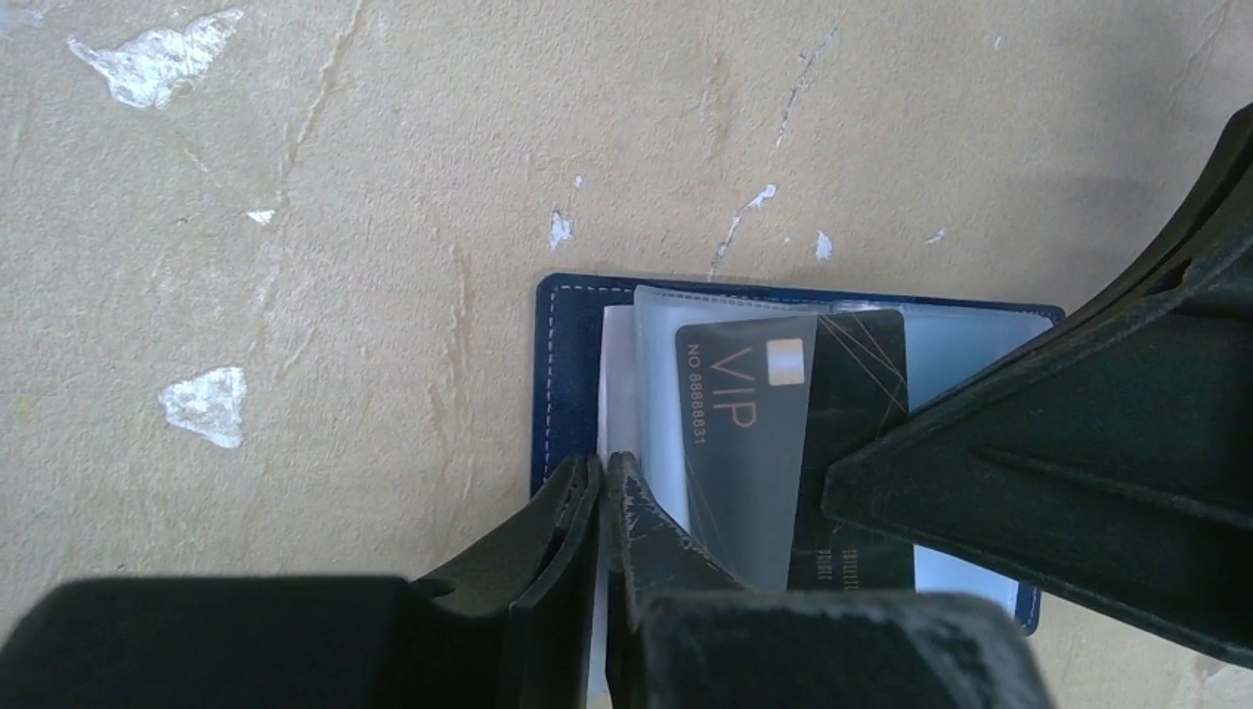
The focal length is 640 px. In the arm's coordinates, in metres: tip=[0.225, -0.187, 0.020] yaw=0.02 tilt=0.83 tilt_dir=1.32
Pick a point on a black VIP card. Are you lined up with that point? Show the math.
Black VIP card: pixel (789, 380)
Spot straight below the gripper: (593, 459)
Offset right in the image ~ 0.046 m
Offset up in the image ~ 0.019 m
Image right, in the arm's axes = (cos(yaw), sin(yaw)) = (cos(0.02), sin(0.02)) = (1.000, 0.020)
Image up, in the arm's axes = (-sin(yaw), cos(yaw)) = (-0.020, 1.000)
Move = offset right * image right + offset up * image up = 0.046 * (1.000, 0.020) + 0.019 * (-0.020, 1.000) = (0.046, 0.020) m
New position = tip + move = (0.225, -0.187) + (0.046, 0.020) = (0.271, -0.167) m
Distance to move = sqrt(0.046**2 + 0.020**2) = 0.050 m
Lined up (within 0.02 m)? 0.050 >= 0.02, so no
